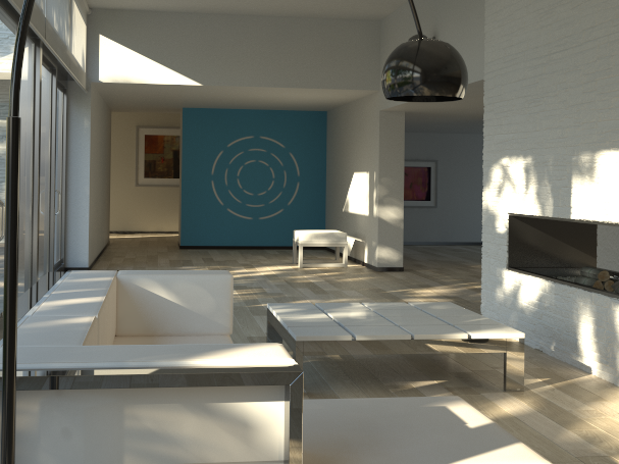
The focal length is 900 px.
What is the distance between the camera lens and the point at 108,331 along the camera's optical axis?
3474mm

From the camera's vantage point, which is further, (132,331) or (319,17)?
(319,17)

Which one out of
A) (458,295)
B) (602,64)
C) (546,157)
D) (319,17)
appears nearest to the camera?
(602,64)

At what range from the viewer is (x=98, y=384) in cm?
210

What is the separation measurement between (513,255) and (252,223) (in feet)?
26.3

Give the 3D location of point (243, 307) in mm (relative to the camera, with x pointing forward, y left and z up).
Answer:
(7797, 569, -642)

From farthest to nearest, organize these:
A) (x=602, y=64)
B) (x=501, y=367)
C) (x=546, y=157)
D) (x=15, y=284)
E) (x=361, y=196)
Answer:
1. (x=361, y=196)
2. (x=546, y=157)
3. (x=501, y=367)
4. (x=602, y=64)
5. (x=15, y=284)

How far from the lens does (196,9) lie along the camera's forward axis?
10284 mm

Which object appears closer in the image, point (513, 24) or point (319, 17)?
point (513, 24)

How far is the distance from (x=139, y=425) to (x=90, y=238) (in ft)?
28.8

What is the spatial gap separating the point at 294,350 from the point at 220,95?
7570mm

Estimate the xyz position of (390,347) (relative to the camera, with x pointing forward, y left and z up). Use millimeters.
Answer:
(4715, -414, -590)

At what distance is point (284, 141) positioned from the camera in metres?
14.2

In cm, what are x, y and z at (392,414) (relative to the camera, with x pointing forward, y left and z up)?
(286, -26, -57)

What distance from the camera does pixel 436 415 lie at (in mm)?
2860

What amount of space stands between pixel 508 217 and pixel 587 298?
132 centimetres

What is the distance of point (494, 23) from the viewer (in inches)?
266

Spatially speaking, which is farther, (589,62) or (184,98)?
(184,98)

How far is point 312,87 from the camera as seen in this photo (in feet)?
35.3

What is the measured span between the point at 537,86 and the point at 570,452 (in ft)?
9.59

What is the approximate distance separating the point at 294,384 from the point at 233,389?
164 millimetres

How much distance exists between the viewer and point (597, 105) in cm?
519

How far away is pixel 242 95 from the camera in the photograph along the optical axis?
11.7 metres
